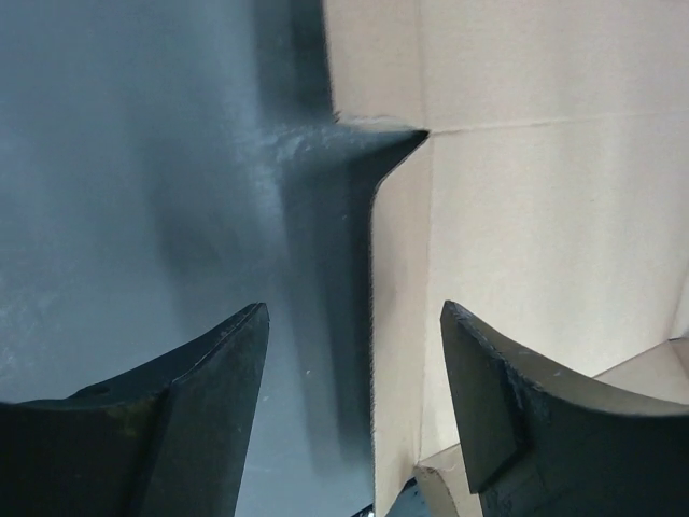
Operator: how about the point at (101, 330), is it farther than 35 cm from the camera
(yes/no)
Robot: no
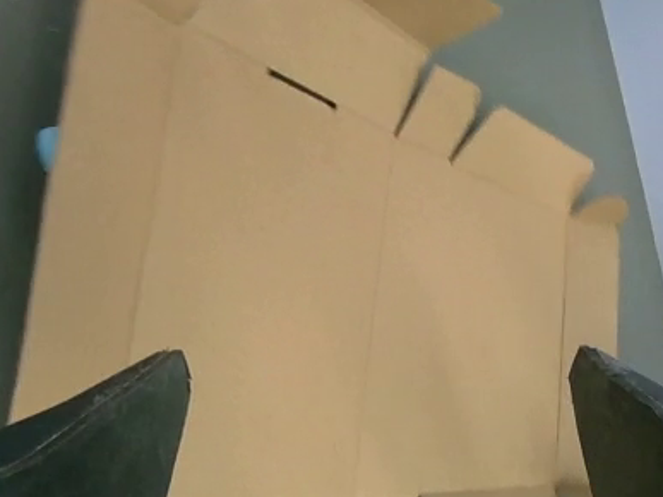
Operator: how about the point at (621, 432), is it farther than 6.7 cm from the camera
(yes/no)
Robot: yes
